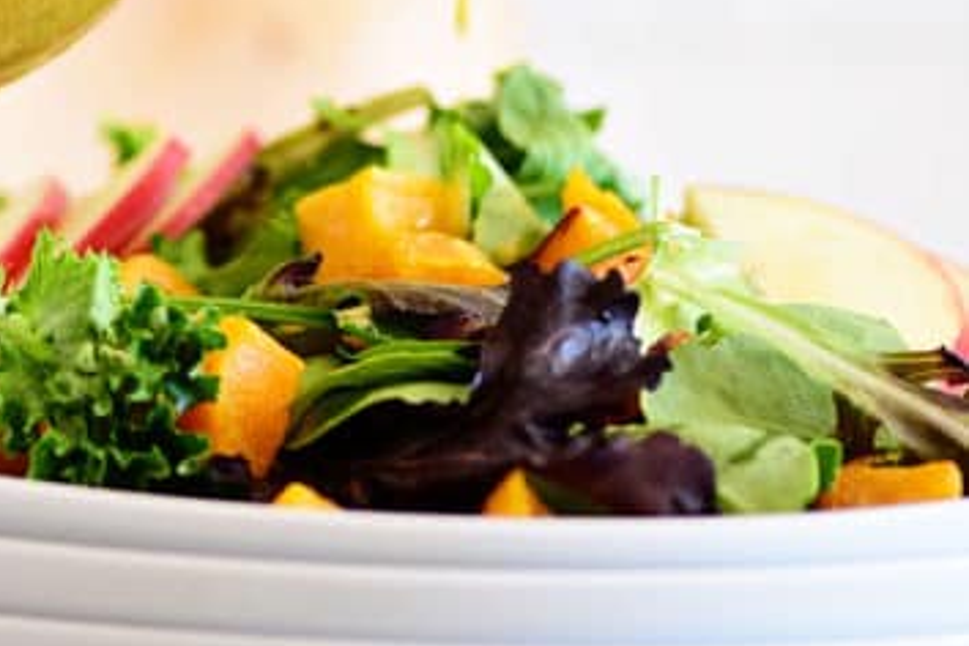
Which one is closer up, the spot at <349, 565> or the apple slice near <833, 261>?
the spot at <349, 565>
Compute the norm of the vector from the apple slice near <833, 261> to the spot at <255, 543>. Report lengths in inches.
6.4 inches
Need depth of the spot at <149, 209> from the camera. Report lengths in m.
0.780 meters
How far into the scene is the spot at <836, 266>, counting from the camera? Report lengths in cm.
76.0 centimeters
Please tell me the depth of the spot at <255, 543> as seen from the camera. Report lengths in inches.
24.7 inches
